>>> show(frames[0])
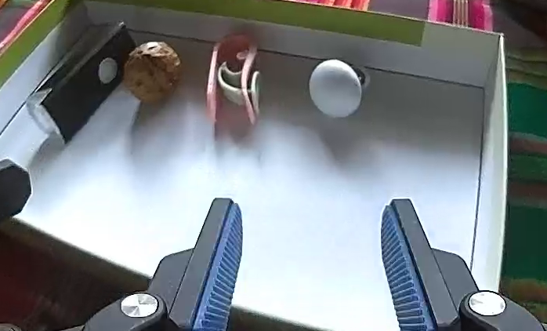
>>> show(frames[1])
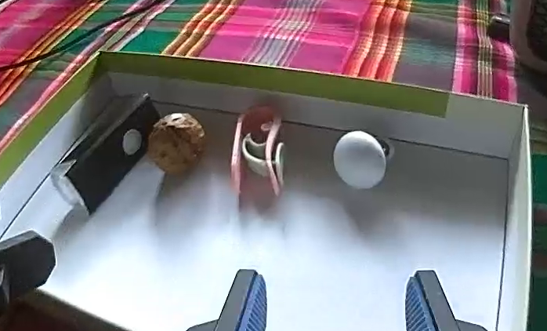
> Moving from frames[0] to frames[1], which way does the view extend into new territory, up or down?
up
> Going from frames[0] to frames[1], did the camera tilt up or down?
up
